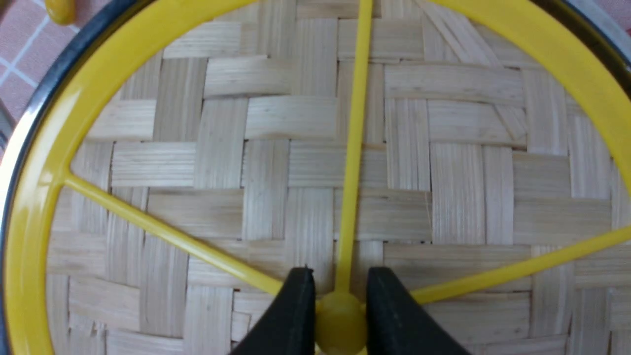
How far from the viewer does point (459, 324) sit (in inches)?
4.83

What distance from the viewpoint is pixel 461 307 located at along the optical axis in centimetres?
12.3

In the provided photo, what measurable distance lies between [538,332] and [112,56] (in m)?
0.151

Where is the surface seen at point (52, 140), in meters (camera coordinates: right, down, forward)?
(-0.085, -0.014, 0.141)

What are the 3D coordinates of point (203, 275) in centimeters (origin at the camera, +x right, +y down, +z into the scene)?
(-3.5, 2.6, 12.7)

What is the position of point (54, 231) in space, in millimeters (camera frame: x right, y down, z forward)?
(-82, 14, 137)

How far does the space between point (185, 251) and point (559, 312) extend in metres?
0.105

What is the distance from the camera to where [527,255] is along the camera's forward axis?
0.123 m

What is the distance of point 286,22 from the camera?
136 millimetres

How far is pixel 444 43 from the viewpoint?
133 millimetres

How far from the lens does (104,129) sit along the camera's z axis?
5.46 inches

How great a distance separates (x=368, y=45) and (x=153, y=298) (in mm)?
96

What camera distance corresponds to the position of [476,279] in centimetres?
12.2

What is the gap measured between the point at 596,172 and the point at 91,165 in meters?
0.147

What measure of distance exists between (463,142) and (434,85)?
1.9 centimetres

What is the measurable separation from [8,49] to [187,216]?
0.127 m

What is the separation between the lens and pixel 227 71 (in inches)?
5.32

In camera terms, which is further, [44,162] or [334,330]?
[44,162]

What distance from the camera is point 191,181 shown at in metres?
0.131
